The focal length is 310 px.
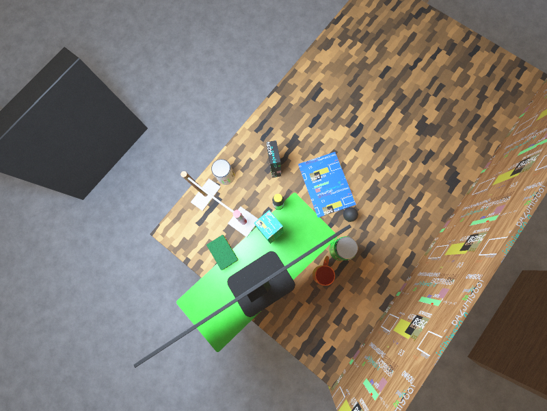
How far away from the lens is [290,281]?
1.165 meters

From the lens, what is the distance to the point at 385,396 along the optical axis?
76.5cm

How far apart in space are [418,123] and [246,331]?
61.52 inches

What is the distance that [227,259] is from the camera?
3.850 feet

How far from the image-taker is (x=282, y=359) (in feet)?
6.427

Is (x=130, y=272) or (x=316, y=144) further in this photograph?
(x=130, y=272)

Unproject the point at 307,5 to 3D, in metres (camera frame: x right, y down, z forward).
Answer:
(0.270, -1.593, 2.464)

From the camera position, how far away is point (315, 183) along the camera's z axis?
48.66 inches

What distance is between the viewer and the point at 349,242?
1.054 metres

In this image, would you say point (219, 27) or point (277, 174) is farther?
point (219, 27)

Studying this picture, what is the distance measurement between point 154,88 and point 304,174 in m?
1.708

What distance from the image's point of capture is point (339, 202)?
3.996 ft

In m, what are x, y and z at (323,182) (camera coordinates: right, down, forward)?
(0.201, -0.091, 1.236)

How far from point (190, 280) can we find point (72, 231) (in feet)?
3.012

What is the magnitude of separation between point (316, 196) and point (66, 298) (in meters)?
1.895

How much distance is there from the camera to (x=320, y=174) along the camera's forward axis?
4.078 ft

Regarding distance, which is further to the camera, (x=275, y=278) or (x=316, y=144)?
(x=316, y=144)
